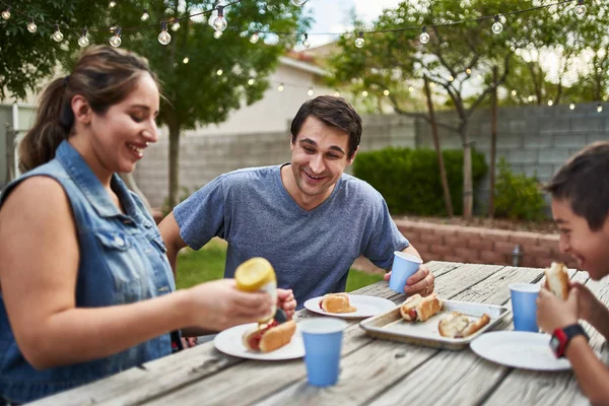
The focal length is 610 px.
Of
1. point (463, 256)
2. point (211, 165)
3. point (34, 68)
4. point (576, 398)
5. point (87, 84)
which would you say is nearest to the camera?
point (576, 398)

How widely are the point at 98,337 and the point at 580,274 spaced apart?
2.25m

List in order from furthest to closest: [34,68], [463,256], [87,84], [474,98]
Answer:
[474,98] → [463,256] → [34,68] → [87,84]

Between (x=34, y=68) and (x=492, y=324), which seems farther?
(x=34, y=68)

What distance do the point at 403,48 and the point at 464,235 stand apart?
2549 mm

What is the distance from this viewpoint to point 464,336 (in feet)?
5.74

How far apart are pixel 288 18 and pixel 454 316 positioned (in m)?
7.27

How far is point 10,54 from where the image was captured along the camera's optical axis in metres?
4.78

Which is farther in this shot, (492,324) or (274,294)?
(492,324)

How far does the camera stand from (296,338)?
5.70 ft

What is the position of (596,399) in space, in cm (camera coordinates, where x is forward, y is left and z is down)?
(132, -63, 42)

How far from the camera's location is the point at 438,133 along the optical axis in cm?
852

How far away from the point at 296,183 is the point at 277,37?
6511 millimetres

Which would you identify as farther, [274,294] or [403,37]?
[403,37]

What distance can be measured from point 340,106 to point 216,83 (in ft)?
19.7

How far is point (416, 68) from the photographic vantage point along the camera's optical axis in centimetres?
784

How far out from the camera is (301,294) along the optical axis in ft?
8.73

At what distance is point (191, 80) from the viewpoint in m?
8.00

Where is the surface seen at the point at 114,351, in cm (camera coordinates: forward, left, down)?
(143, 44, 35)

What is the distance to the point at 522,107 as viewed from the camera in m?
7.73

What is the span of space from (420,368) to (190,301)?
1.98 ft

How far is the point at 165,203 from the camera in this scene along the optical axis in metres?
9.84

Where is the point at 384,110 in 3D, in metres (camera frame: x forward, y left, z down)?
(14.62, -1.90, -2.22)
